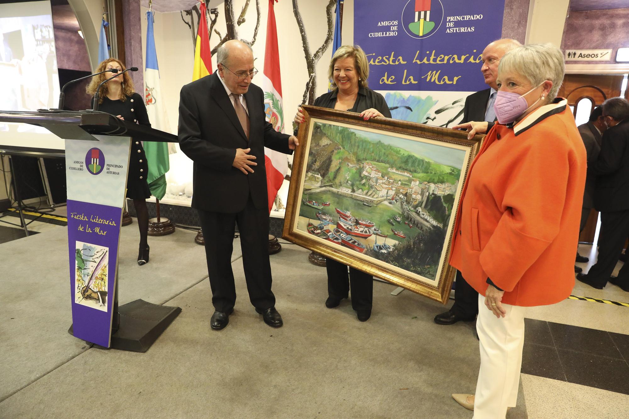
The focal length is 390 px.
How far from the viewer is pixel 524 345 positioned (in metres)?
2.55

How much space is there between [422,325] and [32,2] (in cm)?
657

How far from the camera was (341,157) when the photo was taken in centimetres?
244

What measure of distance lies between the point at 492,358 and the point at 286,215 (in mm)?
1551

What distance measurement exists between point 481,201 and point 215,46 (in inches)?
167

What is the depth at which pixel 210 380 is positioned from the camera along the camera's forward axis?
2092 mm

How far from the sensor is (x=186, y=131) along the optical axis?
222 cm

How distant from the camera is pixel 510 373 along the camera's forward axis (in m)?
1.52

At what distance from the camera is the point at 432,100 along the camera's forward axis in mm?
3178

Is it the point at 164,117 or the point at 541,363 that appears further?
the point at 164,117

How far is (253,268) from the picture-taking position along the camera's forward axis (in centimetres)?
260

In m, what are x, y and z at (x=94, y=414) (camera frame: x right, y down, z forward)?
(-1.03, 0.96, 1.84)

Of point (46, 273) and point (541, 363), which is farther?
point (46, 273)

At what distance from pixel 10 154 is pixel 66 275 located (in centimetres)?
200

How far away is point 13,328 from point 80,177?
1.25 meters

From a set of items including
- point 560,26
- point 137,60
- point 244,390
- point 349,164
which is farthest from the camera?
point 137,60

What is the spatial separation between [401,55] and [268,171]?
1582 millimetres

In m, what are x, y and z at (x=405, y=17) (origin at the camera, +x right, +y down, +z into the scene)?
(0.73, -1.55, 3.16)

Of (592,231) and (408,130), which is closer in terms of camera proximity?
(408,130)

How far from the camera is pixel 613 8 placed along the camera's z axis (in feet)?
15.1

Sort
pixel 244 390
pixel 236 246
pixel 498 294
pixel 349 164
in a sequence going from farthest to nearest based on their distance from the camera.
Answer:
pixel 236 246
pixel 349 164
pixel 244 390
pixel 498 294

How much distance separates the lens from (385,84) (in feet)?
11.0

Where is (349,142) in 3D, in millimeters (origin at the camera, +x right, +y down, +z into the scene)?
(213, -408, 2396)
